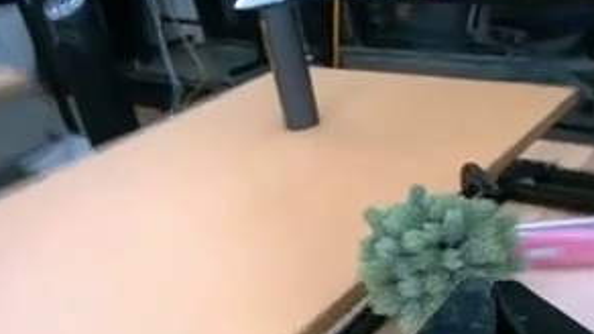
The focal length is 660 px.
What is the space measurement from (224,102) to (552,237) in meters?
0.93

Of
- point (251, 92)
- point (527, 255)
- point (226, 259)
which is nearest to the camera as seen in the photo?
point (527, 255)

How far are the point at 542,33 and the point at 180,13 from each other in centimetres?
277.2

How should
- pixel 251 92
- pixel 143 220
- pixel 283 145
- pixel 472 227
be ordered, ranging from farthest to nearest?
pixel 251 92 > pixel 283 145 > pixel 143 220 > pixel 472 227

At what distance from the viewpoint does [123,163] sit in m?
1.23

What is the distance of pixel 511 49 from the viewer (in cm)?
309.0

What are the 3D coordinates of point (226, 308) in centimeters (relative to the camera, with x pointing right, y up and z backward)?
(-7.4, -15.6, -74.4)

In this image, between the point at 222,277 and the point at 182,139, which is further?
the point at 182,139

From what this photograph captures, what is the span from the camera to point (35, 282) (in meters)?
0.90

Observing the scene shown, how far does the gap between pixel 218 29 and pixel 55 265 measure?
406.7 centimetres

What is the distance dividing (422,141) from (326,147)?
163 mm

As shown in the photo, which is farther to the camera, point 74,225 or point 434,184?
point 74,225

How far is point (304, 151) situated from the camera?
111.0cm

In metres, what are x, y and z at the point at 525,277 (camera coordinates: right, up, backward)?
(0.232, -0.113, -0.639)

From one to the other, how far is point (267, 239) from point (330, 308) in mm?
188

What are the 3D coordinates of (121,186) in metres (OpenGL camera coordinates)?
(-0.275, -0.033, -1.130)

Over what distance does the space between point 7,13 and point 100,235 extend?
103.62 inches

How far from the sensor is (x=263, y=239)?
86.8 centimetres

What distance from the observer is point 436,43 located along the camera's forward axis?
3271 mm

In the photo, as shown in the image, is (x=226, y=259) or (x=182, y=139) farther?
(x=182, y=139)

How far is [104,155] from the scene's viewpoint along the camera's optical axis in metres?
1.28

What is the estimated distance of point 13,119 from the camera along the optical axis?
151.05 inches

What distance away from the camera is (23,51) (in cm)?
335.7
